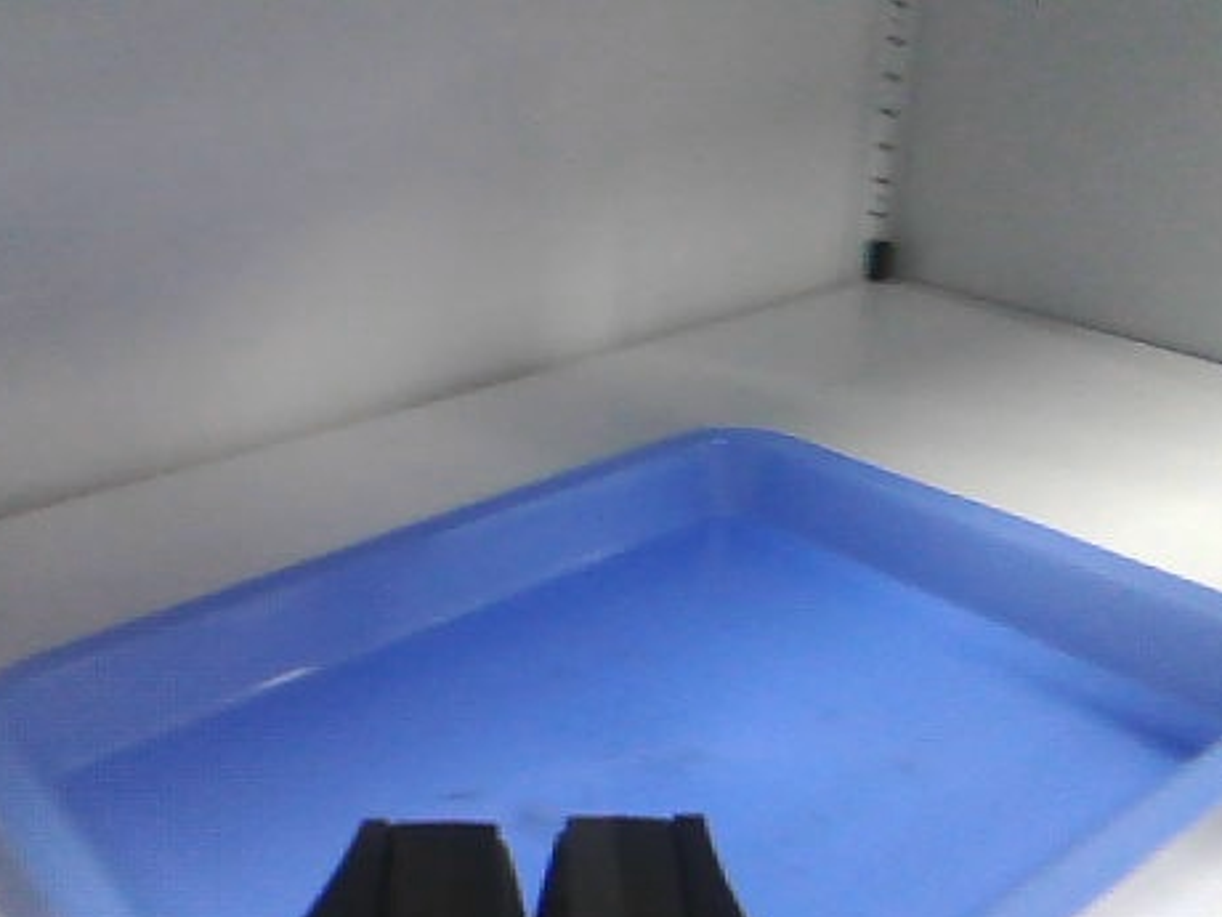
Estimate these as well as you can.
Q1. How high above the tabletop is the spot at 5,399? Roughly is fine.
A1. 0.05m.

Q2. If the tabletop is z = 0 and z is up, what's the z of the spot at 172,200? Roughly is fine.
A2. 0.12m.

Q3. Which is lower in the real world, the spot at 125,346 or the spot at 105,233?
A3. The spot at 125,346.

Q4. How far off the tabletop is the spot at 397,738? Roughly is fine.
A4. 0.00m.

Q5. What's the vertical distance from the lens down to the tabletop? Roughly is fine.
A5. 0.24m.

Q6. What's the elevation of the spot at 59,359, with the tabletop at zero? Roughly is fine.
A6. 0.06m.

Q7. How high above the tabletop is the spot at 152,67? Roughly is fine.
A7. 0.17m.

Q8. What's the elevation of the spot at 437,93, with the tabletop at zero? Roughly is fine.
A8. 0.14m.

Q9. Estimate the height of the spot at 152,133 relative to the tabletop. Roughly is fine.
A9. 0.14m.

